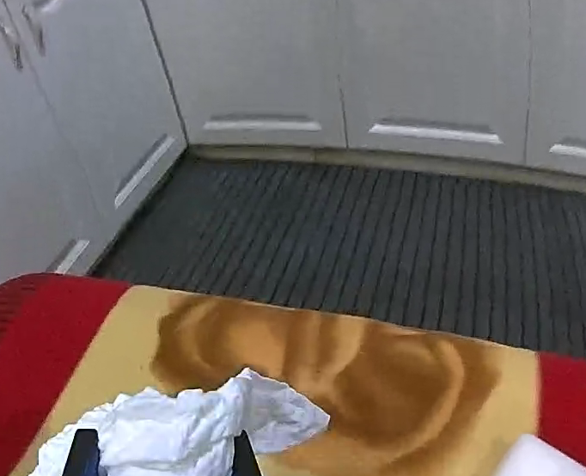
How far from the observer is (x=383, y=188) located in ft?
4.264

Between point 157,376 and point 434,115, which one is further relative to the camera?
point 434,115

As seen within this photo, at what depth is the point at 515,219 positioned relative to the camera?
1169 mm

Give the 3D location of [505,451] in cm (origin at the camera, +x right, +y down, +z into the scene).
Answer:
(10.7, 9.4, 22.5)

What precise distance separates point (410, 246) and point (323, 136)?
15.47 inches

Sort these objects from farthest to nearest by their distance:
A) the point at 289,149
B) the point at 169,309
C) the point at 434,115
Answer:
the point at 289,149
the point at 434,115
the point at 169,309

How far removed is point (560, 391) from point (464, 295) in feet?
2.594

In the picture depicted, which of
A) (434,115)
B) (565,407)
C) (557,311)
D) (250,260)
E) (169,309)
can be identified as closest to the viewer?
(565,407)

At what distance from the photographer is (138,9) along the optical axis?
1197 millimetres

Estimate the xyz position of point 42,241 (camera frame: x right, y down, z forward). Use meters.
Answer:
(-0.478, 0.000, 0.941)

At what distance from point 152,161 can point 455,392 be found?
1.184m

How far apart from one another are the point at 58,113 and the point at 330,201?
650mm

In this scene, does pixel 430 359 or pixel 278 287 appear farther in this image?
pixel 278 287

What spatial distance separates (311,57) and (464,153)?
1.413 feet

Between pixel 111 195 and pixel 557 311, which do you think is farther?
pixel 111 195

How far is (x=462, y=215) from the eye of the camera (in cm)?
119.6

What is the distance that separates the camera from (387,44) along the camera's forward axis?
115.0 cm

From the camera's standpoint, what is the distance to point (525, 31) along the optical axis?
3.361ft

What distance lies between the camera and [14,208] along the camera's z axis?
864 millimetres

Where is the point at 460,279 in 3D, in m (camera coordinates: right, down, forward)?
(0.343, 0.074, 1.043)

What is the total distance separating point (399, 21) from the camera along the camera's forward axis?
1105 millimetres

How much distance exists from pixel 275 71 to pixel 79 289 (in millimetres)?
1034

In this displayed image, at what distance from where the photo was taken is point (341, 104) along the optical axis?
4.231 feet
